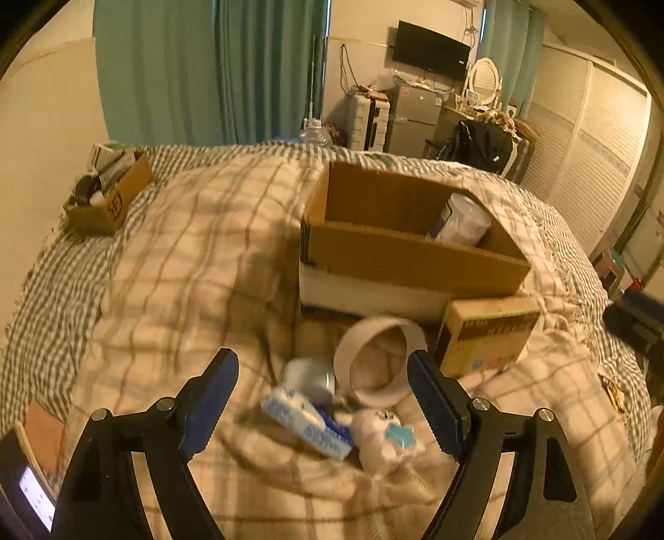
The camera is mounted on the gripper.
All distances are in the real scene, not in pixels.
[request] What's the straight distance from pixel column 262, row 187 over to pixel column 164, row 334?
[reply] 26.2 centimetres
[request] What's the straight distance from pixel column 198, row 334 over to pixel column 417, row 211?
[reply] 32.5 centimetres
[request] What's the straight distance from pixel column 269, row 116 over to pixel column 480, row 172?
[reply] 206.3 centimetres
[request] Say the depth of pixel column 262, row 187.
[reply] 37.2 centimetres
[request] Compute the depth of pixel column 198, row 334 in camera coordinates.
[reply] 23.7 centimetres
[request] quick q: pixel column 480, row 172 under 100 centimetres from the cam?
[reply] Yes
